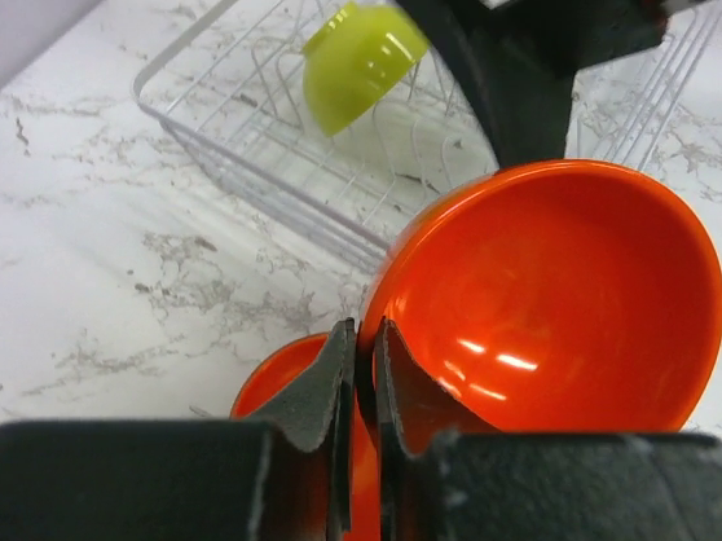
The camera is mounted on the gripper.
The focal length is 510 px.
1. closer to camera: the lime green bowl seen at [359, 60] or the spot at pixel [276, 233]?
1: the lime green bowl seen at [359, 60]
2: the spot at pixel [276, 233]
1
2. Along the viewing direction, how far away is the spot at pixel [405, 163]?
1: 43.8 cm
2: 85.9 cm
1
3. Estimate how far from the lens the spot at pixel [506, 249] is.
1: 10.9 cm
2: 26.2 cm
3: 7.0 cm
4: 16.9 cm
4
4. Could you estimate how far the spot at pixel [61, 326] is from the camera?
1: 38.3 cm
2: 58.4 cm
1
5. Who's closer to the camera, the spot at pixel [330, 115] or the spot at pixel [80, 124]?
1: the spot at pixel [330, 115]
2: the spot at pixel [80, 124]
1
6. Can you tell how far the spot at pixel [409, 414] is from the camera?
1: 30.4 cm
2: 12.4 cm
3: 8.0 cm
4: 19.5 cm
3
